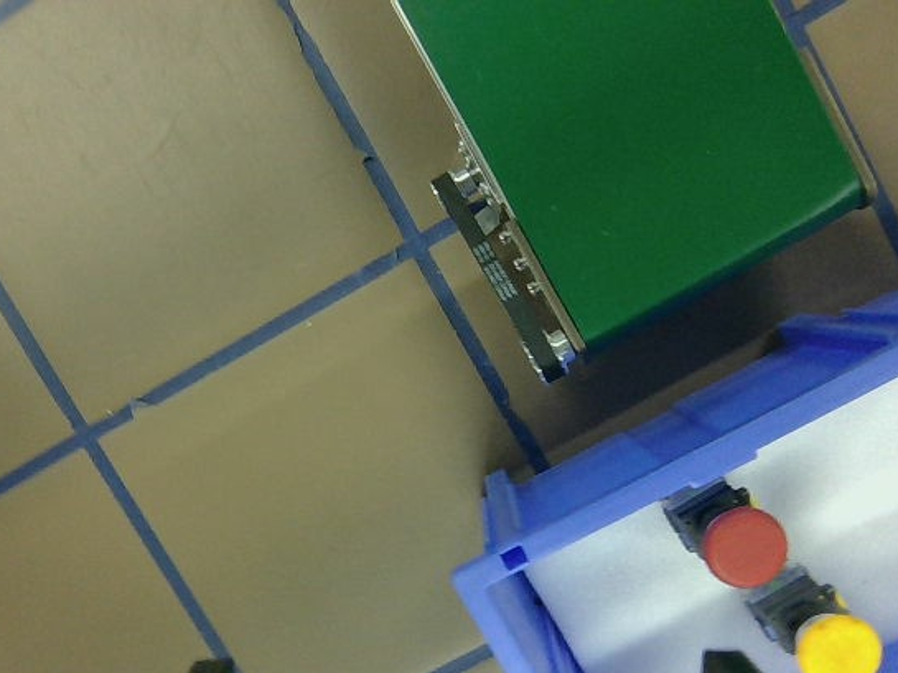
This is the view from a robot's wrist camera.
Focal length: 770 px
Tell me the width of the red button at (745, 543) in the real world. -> Roughly 4.3 centimetres
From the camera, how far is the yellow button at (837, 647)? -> Roughly 41.3 centimetres
